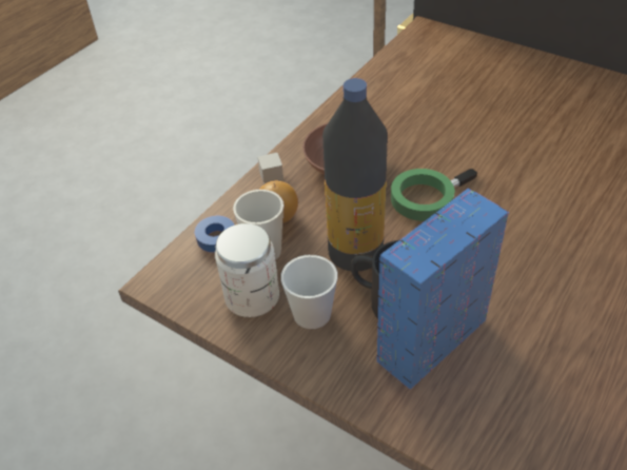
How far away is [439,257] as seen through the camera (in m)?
0.80

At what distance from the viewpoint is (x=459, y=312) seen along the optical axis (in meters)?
0.91

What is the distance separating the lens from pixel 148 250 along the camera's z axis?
2.15 metres

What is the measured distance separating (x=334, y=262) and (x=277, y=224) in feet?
0.37

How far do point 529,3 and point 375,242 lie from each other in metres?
0.72

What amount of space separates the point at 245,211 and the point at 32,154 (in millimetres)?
1696

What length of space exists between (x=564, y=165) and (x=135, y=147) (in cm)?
168.0

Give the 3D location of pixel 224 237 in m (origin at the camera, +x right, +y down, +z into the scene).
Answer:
(-0.123, 0.004, 0.976)

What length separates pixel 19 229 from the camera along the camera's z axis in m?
2.24

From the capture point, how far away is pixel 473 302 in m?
0.93

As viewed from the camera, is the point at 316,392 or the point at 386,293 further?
the point at 316,392

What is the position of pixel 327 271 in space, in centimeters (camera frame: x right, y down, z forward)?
(1.9, 5.2, 99.5)

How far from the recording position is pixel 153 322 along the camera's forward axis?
1.95 metres

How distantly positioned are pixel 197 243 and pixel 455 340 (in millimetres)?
440

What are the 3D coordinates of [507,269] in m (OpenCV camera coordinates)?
(0.297, 0.052, 1.071)

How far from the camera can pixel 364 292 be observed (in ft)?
3.45

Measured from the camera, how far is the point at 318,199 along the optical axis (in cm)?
119.8

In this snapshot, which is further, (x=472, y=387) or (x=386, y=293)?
(x=472, y=387)

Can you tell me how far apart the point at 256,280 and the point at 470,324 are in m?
0.30

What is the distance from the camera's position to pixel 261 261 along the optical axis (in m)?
0.96
